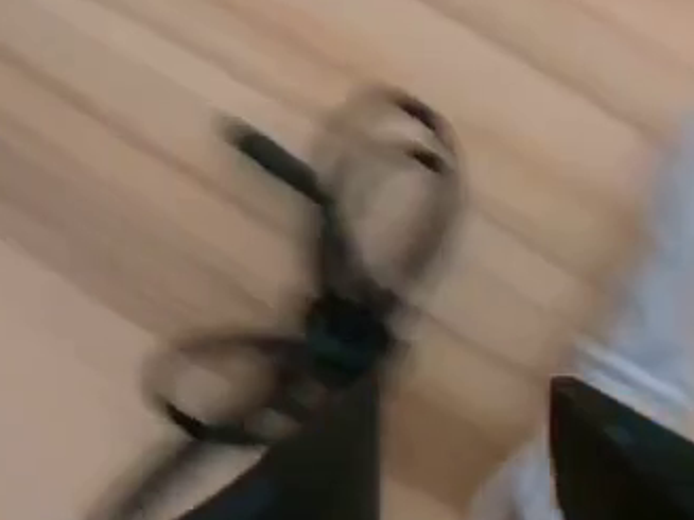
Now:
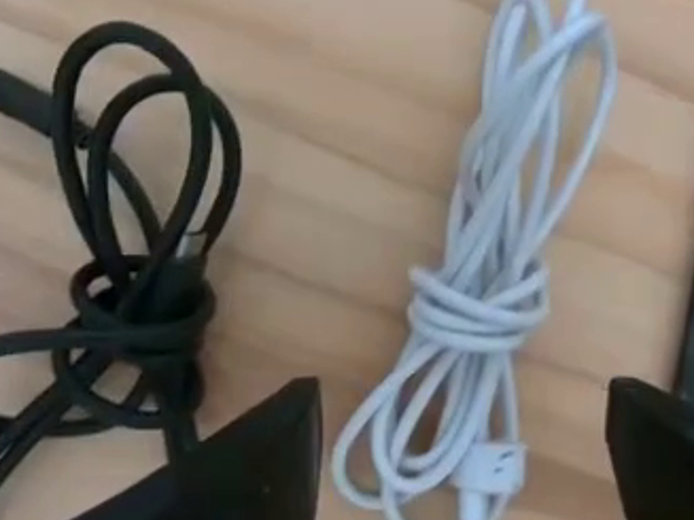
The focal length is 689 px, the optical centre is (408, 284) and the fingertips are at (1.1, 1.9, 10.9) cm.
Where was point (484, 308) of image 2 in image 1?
[653, 381]
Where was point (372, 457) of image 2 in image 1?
out of view
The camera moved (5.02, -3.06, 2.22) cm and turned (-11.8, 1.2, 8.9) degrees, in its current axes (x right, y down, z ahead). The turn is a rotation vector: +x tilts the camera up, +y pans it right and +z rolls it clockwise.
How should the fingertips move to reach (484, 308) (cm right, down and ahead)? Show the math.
In image 1: (653, 381)
Lens distortion: small
Without the rotation = (653, 381) rotated by (11.8, -1.2, -8.9) degrees = (637, 201)
Parallax in x = 637 − 484 = 153 px
Pixels from centre = 637 − 408 = 229 px
Depth = (focal length × move right − pixels from centre × move ahead) ÷ parallax = (689 × 5.02 − 229 × 2.22) ÷ 153 = (3458.78 − 508.38) ÷ 153 = 2950.4 ÷ 153 = 19.3 cm
Right of the camera = (x − centre x) × depth ÷ focal length = (484 − 408) × 19.3 ÷ 689 = 2.1 cm
Down from the camera = (y − centre y) × depth ÷ focal length = (308 − 284) × 19.3 ÷ 689 = 0.7 cm
From the fingertips = (right, down, depth) − fingertips = (2.1, 0.7, 19.3) − (1.1, 1.9, 10.9) = (1.0, -1.2, 8.4) cm
Between the fingers? no
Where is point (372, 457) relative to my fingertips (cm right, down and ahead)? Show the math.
In image 1: out of view, so can't triangulate
Depth ≈ 20.4 cm
Right of the camera = (x − centre x) × depth ÷ focal length = (372 − 408) × 20.4 ÷ 689 = -1.1 cm
Down from the camera = (y − centre y) × depth ÷ focal length = (457 − 284) × 20.4 ÷ 689 = 5.1 cm
From the fingertips = (right, down, depth) − fingertips = (-1.1, 5.1, 20.4) − (1.1, 1.9, 10.9) = (-2.2, 3.2, 9.5) cm
Between the fingers? no
